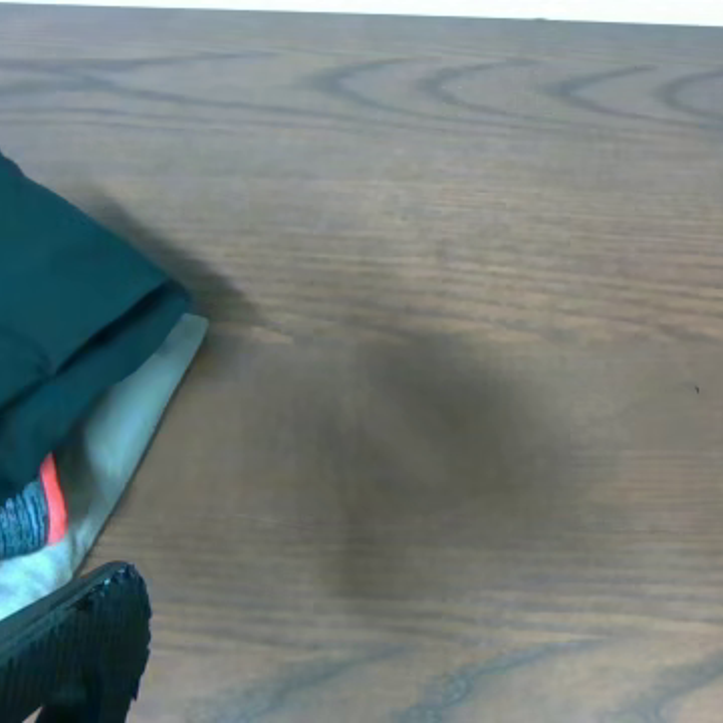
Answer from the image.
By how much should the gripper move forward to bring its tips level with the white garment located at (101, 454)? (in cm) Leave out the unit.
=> 21.3
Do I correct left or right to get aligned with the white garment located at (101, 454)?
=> left
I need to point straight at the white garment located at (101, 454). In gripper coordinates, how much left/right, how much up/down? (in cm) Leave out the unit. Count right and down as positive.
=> -18.1, 12.1
